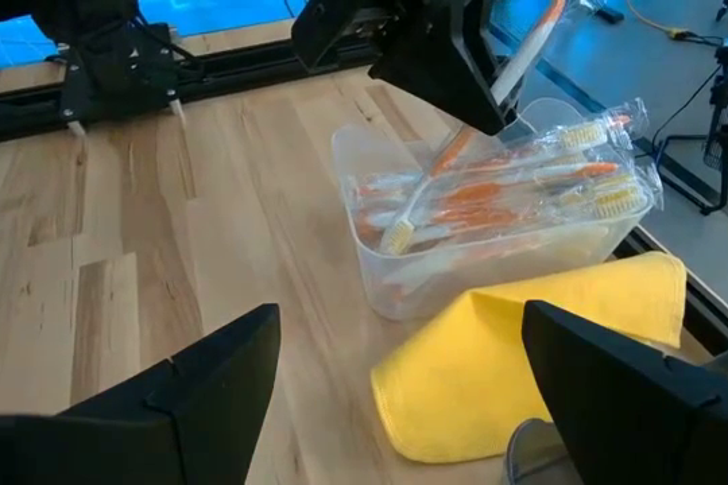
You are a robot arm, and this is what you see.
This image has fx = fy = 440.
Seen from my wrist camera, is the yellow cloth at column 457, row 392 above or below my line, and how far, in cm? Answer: down by 11.9 cm
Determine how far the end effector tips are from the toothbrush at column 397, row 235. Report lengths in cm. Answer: approx. 20.2 cm
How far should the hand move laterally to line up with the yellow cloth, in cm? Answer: right by 4.2 cm
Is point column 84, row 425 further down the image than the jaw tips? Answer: yes
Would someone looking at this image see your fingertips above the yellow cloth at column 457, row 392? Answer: yes
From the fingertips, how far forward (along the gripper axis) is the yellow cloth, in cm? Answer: approx. 11.5 cm
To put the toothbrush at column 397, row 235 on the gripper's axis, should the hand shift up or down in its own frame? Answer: down
